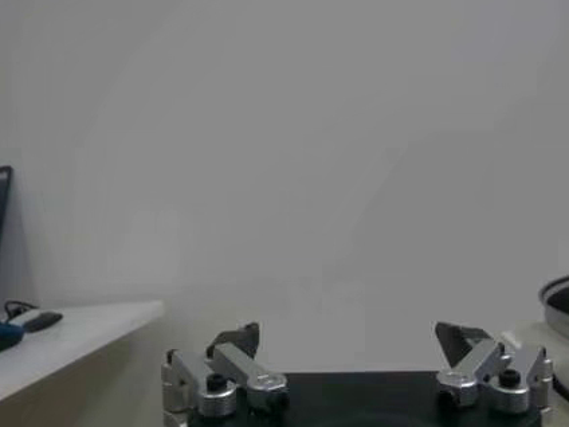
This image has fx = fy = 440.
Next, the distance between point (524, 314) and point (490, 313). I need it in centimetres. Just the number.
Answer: 4.9
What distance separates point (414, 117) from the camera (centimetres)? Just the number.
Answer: 63.1
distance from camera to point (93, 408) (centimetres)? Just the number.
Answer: 74.2
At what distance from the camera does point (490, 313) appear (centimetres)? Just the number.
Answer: 62.4
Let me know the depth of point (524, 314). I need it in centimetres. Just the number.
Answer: 61.6
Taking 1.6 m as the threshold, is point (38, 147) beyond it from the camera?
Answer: no
